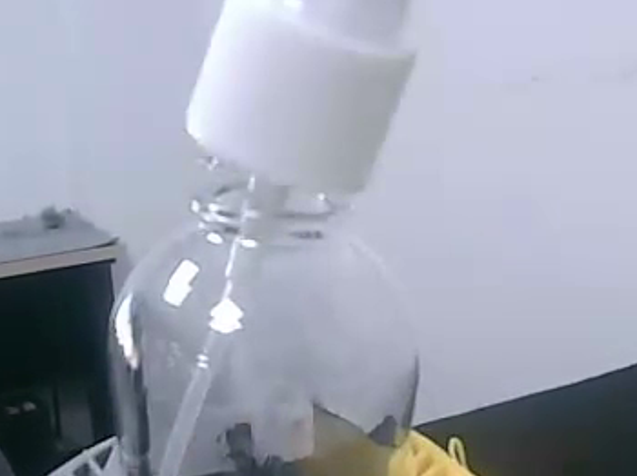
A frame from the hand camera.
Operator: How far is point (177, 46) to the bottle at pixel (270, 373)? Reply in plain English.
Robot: I'd say 1.167 metres.
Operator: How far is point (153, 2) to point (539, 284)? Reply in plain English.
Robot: I'd say 0.735 metres.
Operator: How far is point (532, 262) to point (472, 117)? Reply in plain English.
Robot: I'd say 0.147 metres.
